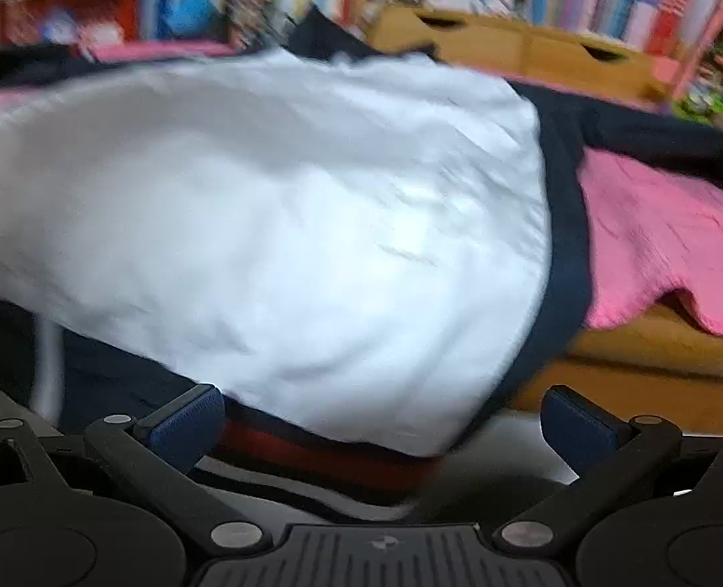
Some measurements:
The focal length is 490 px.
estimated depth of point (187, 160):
18 cm.
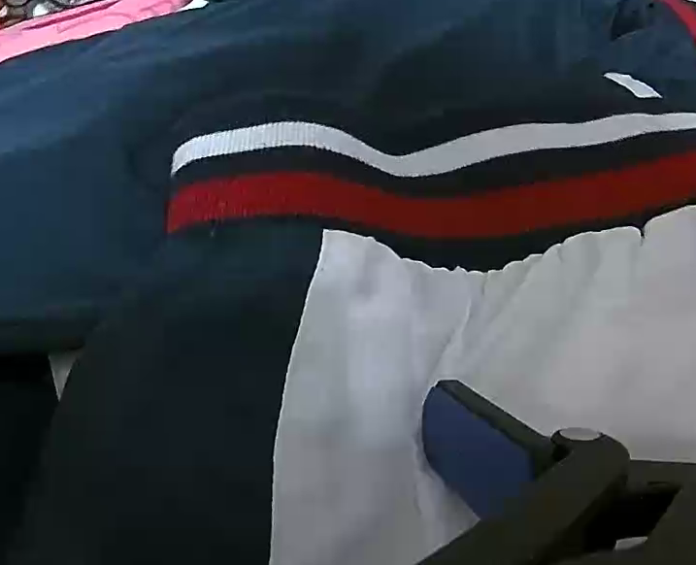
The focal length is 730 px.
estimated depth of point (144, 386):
14 cm.
